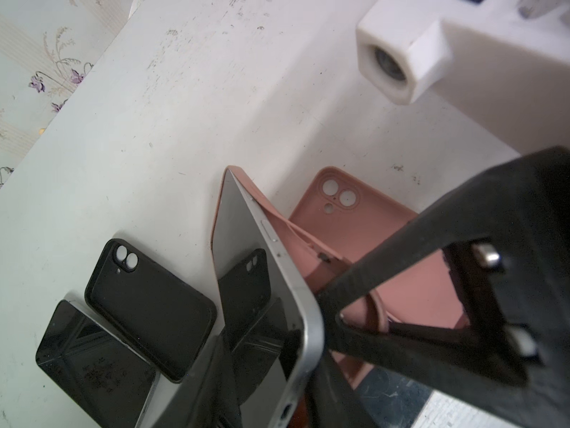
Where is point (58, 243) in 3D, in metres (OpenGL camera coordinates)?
(-0.288, -0.035, -0.280)

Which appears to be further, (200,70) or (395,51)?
(200,70)

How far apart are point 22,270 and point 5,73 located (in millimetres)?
255

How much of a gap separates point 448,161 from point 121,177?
34.5 centimetres

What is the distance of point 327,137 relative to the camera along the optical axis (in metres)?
0.237

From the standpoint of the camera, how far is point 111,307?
242mm

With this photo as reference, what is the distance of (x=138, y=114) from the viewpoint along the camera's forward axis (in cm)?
29.7

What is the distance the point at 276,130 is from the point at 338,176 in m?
0.081

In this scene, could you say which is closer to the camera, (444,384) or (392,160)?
(444,384)

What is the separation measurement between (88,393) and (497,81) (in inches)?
14.26

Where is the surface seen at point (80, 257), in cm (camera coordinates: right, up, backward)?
(-24.7, -4.9, -26.9)

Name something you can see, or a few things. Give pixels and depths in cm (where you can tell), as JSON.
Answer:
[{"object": "black screen", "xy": [252, 281]}, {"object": "dark handsets", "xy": [93, 355], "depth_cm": 23.1}]

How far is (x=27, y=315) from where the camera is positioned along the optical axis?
0.267 m

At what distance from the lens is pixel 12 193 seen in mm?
319

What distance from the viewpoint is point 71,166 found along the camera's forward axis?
0.304m

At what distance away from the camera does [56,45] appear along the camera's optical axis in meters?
0.321

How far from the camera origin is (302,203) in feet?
0.740

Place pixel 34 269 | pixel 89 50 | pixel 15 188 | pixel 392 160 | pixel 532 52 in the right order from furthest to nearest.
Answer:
1. pixel 89 50
2. pixel 15 188
3. pixel 34 269
4. pixel 392 160
5. pixel 532 52
